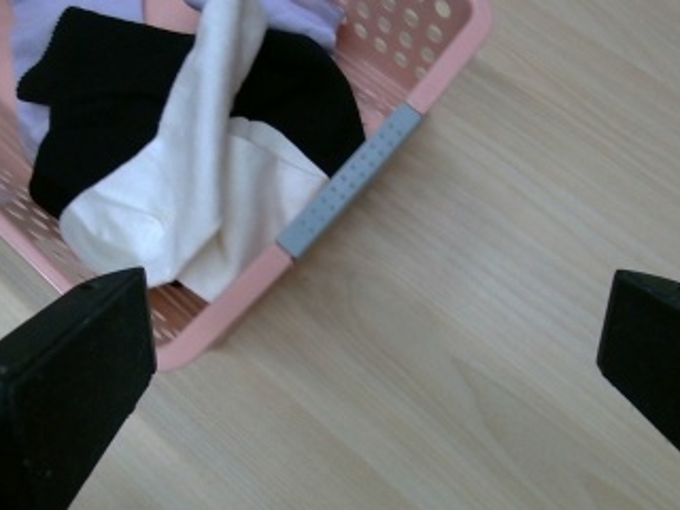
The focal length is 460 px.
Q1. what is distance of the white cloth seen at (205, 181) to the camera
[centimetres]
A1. Around 20.9 centimetres.

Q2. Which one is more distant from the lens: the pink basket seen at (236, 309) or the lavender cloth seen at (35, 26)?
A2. My answer is the lavender cloth.

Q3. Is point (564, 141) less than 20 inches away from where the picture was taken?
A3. Yes

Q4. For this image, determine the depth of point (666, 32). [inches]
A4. I'd say 11.7 inches.

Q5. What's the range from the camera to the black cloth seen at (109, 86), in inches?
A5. I'd say 9.8 inches.

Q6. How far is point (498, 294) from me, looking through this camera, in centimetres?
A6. It's about 25.2 centimetres away.

